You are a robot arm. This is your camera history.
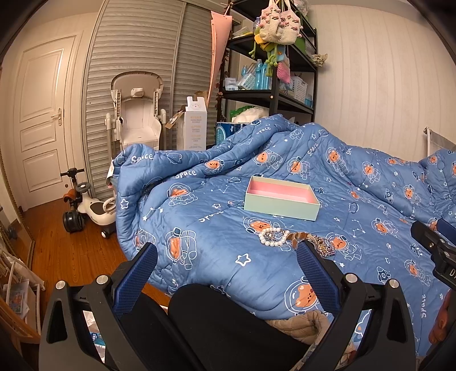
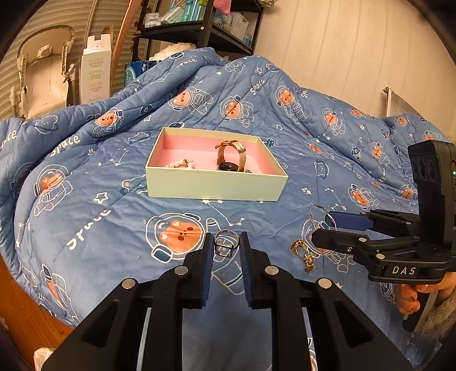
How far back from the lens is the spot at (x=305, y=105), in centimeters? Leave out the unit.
51.8
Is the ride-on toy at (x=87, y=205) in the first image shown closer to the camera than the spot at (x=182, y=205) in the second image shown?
No
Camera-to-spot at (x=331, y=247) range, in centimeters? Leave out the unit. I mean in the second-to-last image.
33.2
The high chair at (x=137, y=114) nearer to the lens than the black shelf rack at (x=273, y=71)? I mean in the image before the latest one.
No
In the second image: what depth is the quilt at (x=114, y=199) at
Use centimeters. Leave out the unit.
20.1
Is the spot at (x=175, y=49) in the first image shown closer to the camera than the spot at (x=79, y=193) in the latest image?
No
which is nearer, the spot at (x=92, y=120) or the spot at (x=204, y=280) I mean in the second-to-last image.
spot at (x=204, y=280)
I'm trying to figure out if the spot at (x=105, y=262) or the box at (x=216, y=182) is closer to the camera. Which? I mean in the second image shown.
spot at (x=105, y=262)
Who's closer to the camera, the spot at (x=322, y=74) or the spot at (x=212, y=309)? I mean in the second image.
spot at (x=212, y=309)
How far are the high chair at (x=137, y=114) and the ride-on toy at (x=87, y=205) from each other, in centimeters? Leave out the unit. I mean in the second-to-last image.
89.4
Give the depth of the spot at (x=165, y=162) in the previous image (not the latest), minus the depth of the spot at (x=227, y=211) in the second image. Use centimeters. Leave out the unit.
26.7
